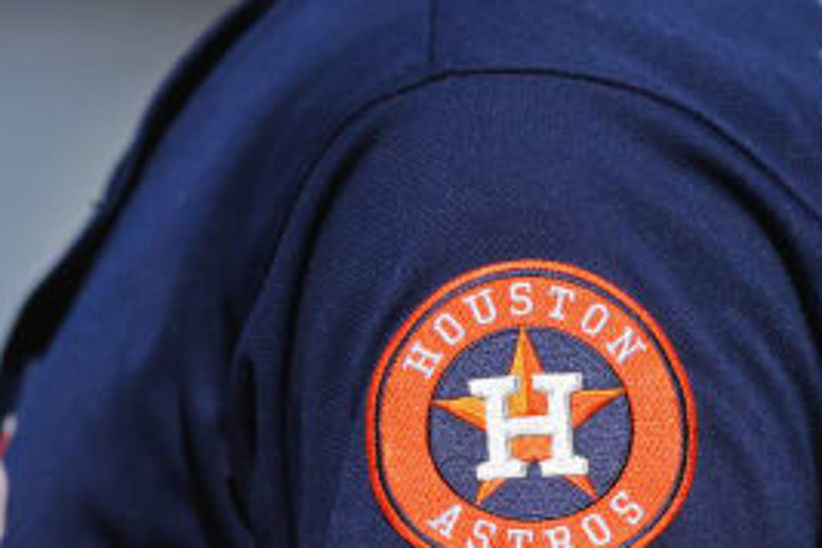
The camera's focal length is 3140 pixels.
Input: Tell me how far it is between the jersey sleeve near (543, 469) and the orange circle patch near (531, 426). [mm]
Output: 13 mm.
